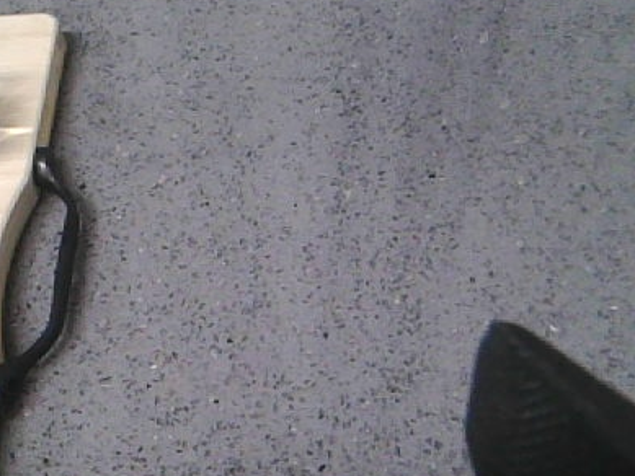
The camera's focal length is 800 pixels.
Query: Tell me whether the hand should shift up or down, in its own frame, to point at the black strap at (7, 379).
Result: down
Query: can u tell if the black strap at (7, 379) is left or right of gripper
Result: left
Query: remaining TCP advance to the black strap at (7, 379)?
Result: ~14.0 centimeters
